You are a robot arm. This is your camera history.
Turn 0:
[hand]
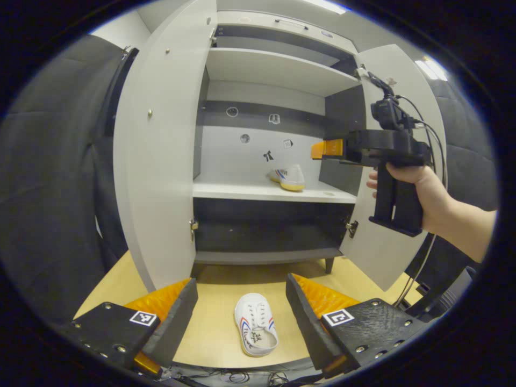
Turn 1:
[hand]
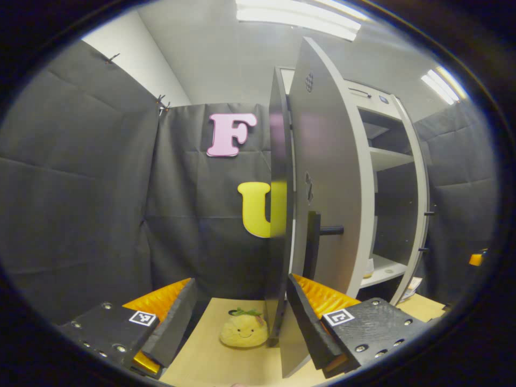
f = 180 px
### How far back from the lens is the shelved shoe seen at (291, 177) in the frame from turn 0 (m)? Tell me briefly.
Its depth is about 0.457 m.

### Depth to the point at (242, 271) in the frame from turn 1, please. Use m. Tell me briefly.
About 0.913 m from the camera.

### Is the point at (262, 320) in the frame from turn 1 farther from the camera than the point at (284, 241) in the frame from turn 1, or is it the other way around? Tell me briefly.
The point at (262, 320) in the frame from turn 1 is farther.

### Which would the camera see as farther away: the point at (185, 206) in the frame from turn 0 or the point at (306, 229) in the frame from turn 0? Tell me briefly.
The point at (306, 229) in the frame from turn 0 is further.

